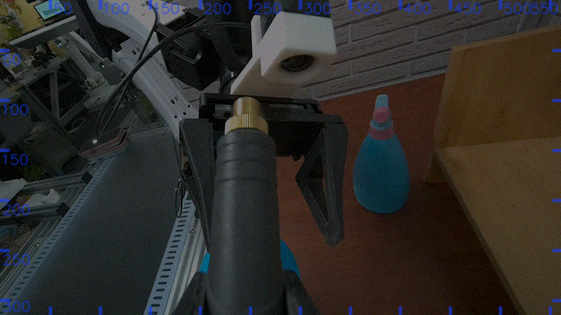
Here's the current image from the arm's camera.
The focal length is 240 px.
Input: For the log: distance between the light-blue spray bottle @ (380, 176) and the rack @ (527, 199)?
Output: That's roughly 0.153 m.
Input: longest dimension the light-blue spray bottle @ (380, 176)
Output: About 0.188 m, I think.
